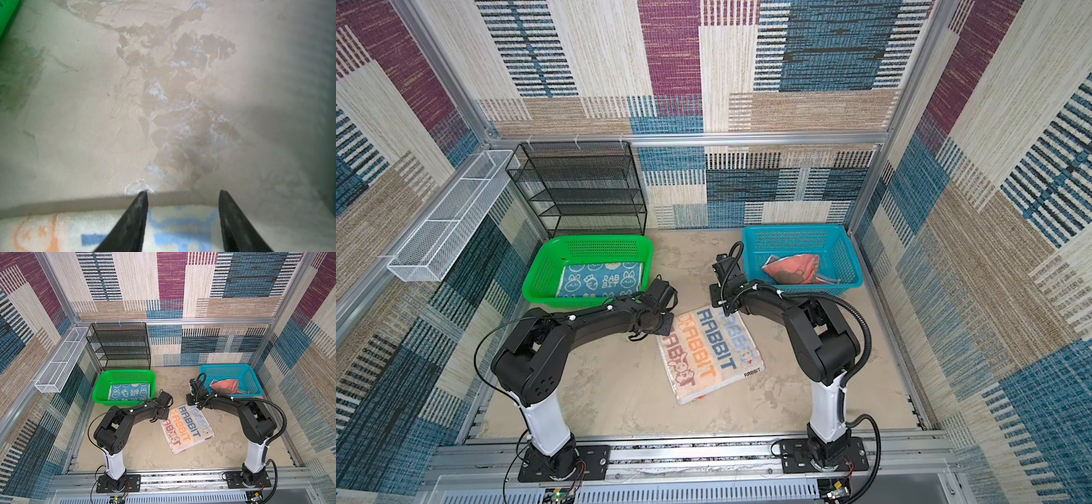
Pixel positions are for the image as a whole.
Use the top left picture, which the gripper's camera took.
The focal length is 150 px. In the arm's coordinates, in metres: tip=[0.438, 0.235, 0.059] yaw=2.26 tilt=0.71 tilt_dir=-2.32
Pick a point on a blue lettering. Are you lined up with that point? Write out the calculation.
Blue lettering: pixel (93, 239)
Where the gripper would land if it went straight down: (186, 188)
Offset right in the picture ≈ -0.080 m
Offset up in the picture ≈ -0.039 m
Picture right, in the arm's axes = (cos(yaw), sin(yaw)) = (cos(2.26), sin(2.26)) = (-0.636, 0.772)
Picture up, in the arm's axes = (-sin(yaw), cos(yaw)) = (-0.772, -0.636)
Move = offset right × picture right + offset up × picture up = -0.080 × (-0.636, 0.772) + (-0.039) × (-0.772, -0.636) = (0.081, -0.037) m
New position = tip + move = (0.438, 0.235) + (0.081, -0.037) = (0.519, 0.198) m
Distance to move = √(0.081² + (-0.037)²) = 0.089 m
Lined up (within 0.02 m)? 0.089 ≥ 0.02, so no
